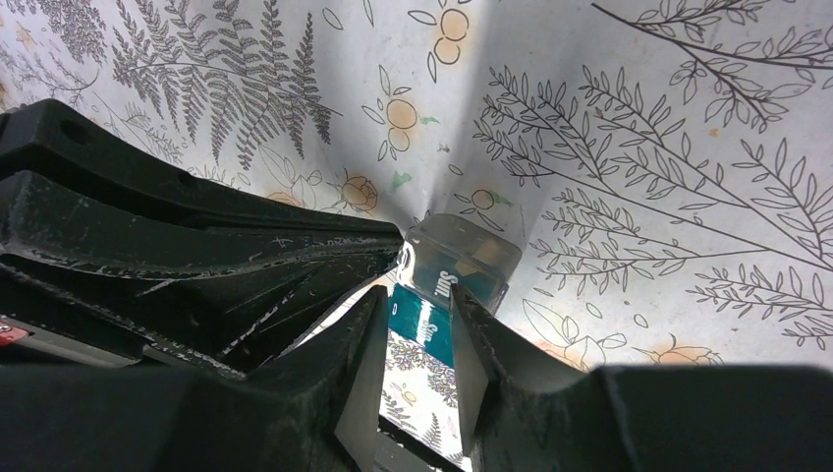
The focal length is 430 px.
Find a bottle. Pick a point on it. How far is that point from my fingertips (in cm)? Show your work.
Where the fingertips would meet: pixel (418, 293), depth ≈ 14.9 cm
Bottle: pixel (452, 253), depth ≈ 14.7 cm
Ahead = object depth - fingertip depth = 14.7 - 14.9 = -0.2 cm
Right of the fingertips ≈ 1.2 cm
Down from the fingertips ≈ -1.4 cm
Straight-line distance = √(ahead² + right² + down²) = √((-0.2)² + 1.2² + (-1.4)²) = 1.9 cm
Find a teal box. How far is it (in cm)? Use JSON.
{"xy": [420, 322], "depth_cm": 16.4}
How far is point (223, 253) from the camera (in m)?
0.126
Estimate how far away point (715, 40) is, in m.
0.101
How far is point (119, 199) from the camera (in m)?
0.119
